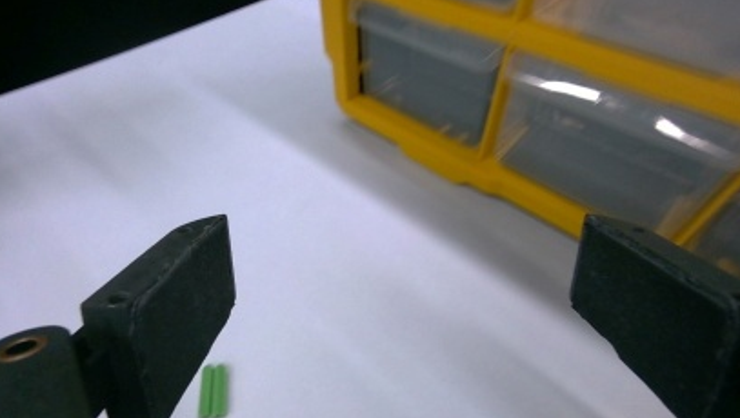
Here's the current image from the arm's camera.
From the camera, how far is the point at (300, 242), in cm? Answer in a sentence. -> Measured from the camera, the point at (300, 242) is 25.8 cm away.
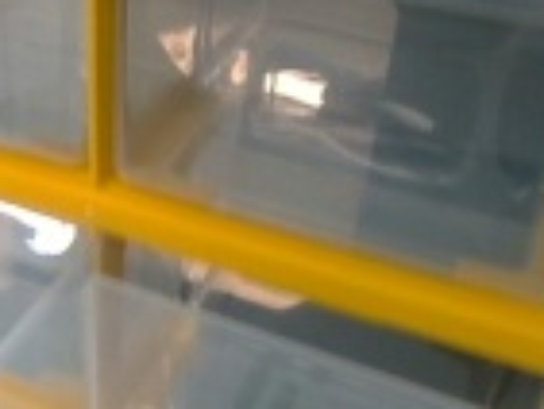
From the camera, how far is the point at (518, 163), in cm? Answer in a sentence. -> Measured from the camera, the point at (518, 163) is 18.3 cm away.
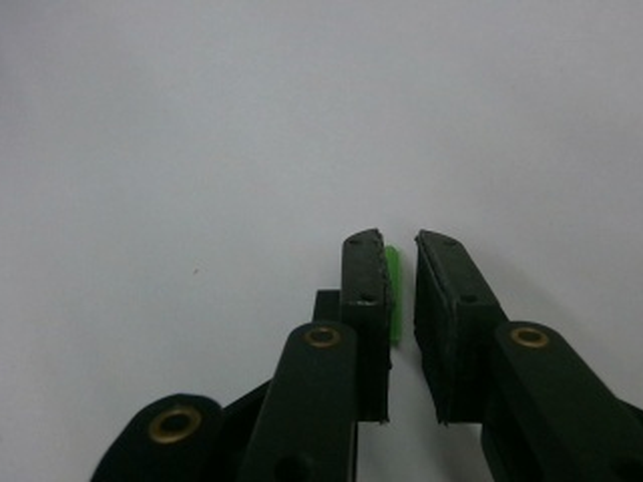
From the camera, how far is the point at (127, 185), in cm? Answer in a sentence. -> Measured from the camera, the point at (127, 185) is 14.5 cm away.
